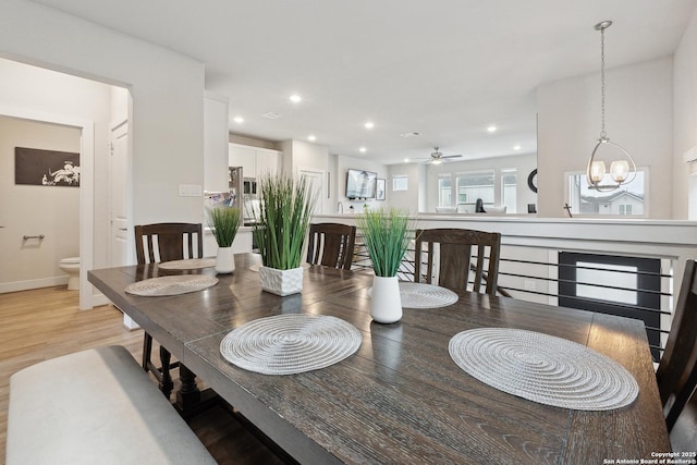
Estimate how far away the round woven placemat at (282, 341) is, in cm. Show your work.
Edge pixels: (219, 351), (362, 336)
Actual size ≈ 34.8 cm
Apparent size = √((362 − 219)² + (351 − 336)²) = 144 px
Focal length ≈ 320 px
Distance = focal length × actual size / apparent size = 320 × 34.8 / 144 = 77.3 cm
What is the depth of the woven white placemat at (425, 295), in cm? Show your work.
Edge pixels: (400, 294), (458, 298)
Actual size ≈ 22.4 cm
Apparent size = √((458 − 400)² + (298 − 294)²) = 58 px
Distance = focal length × actual size / apparent size = 320 × 22.4 / 58 = 123.6 cm
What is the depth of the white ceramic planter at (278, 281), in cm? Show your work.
Edge pixels: (259, 281), (303, 281)
Actual size ≈ 17.0 cm
Apparent size = 303 − 259 = 44 px
Distance = focal length × actual size / apparent size = 320 × 17.0 / 44 = 123.6 cm
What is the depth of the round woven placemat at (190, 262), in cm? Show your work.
Edge pixels: (158, 266), (215, 262)
Actual size ≈ 32.4 cm
Apparent size = √((215 − 158)² + (266 − 262)²) = 57 px
Distance = focal length × actual size / apparent size = 320 × 32.4 / 57 = 181.9 cm
